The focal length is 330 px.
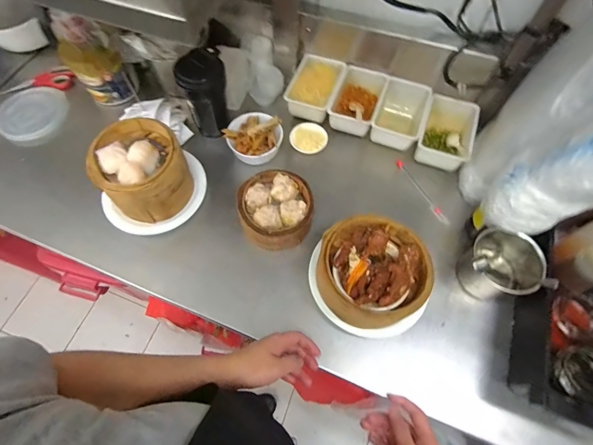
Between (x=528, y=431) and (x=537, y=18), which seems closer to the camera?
(x=528, y=431)

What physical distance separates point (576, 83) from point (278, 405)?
124.3 centimetres

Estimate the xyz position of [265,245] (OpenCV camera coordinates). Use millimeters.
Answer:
(-55, 40, 571)

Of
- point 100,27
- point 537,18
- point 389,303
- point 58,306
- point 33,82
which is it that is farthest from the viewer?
point 58,306

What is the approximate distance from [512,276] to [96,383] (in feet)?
1.96

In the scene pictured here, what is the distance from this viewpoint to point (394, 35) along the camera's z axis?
0.67 metres

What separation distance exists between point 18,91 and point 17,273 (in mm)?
1036

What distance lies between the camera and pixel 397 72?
73.9 cm

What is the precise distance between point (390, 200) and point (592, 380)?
43.7 centimetres

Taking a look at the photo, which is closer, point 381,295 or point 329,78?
point 381,295

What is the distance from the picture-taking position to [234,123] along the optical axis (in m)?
0.65

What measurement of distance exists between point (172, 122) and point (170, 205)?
0.626ft

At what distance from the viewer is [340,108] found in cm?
70.4

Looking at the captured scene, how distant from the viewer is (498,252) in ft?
1.86

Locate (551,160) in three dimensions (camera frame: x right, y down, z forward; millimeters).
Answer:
(297, -72, 406)

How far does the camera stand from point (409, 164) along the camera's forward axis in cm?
68.2

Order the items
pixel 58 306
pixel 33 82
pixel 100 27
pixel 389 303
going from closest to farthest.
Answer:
pixel 389 303, pixel 100 27, pixel 33 82, pixel 58 306

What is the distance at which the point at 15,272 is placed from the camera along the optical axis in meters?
1.38

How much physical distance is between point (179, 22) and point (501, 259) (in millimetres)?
571

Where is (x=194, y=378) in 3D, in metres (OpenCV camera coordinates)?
(-0.120, 0.181, 0.381)

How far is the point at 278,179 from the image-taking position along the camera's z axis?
0.57 meters

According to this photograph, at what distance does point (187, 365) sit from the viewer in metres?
0.39

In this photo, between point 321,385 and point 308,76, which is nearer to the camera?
point 308,76
